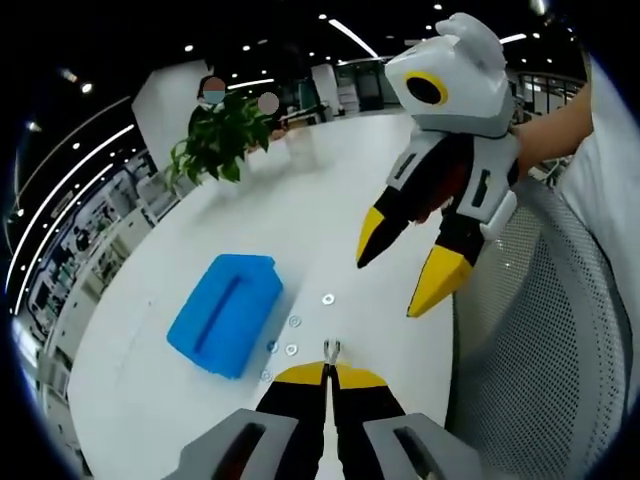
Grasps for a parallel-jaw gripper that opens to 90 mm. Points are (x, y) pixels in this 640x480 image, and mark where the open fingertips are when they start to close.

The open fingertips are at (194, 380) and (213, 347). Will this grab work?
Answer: Yes

